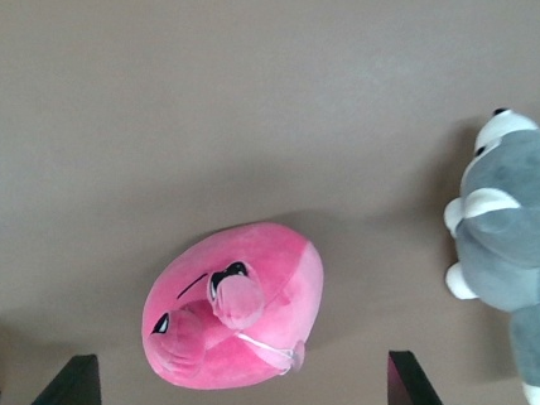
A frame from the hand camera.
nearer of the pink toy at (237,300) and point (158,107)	the pink toy at (237,300)
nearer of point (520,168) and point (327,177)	point (520,168)
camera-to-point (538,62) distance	495 millimeters
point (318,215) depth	535 millimeters
